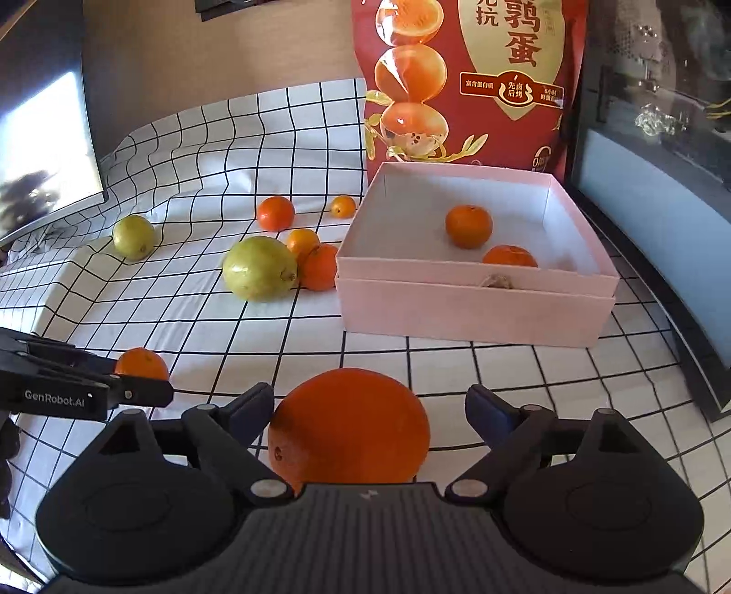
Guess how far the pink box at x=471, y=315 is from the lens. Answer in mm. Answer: About 231 mm from the camera.
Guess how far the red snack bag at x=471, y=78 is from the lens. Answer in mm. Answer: About 291 mm from the camera.
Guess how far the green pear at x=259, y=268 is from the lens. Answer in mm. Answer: About 259 mm from the camera.
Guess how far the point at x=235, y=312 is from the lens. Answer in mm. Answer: About 295 mm from the camera.
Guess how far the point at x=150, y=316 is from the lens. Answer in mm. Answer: About 303 mm from the camera.
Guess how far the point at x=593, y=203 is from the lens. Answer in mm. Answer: About 335 mm from the camera.
